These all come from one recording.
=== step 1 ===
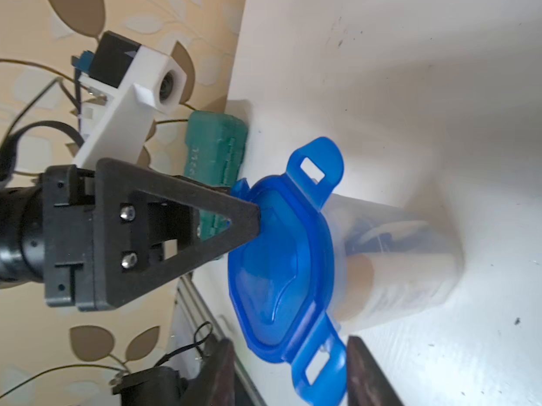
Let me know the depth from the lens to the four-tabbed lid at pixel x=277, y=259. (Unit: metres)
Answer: Roughly 0.156 metres
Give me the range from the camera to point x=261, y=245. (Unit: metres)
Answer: Roughly 0.168 metres
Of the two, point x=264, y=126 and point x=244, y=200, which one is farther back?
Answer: Point x=264, y=126
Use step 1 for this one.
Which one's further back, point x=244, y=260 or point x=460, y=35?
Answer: Point x=460, y=35
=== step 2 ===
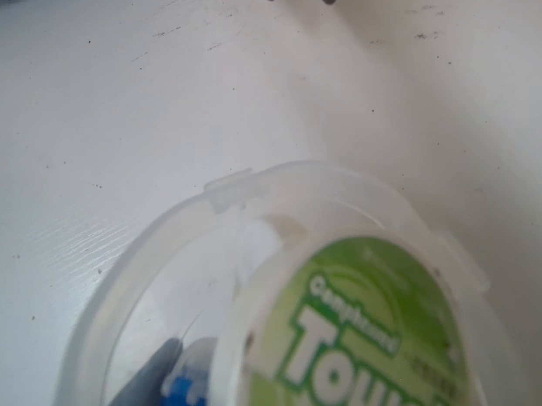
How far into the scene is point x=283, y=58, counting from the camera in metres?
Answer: Roughly 0.230 metres
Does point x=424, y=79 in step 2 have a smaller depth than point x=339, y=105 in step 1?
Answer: Yes
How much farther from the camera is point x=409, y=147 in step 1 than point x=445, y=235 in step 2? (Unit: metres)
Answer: 0.040 metres
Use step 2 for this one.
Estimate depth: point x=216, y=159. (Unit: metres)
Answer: Roughly 0.213 metres
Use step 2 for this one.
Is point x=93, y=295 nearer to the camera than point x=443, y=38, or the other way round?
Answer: Point x=93, y=295
